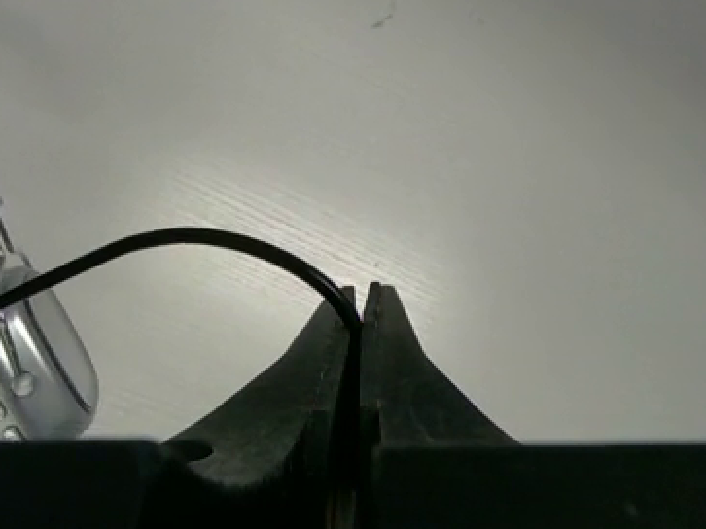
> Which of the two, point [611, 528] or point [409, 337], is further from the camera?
Point [409, 337].
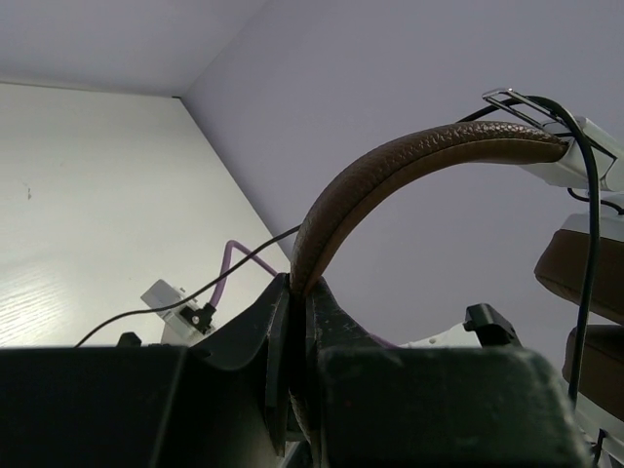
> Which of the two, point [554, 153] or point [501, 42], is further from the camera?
Point [501, 42].
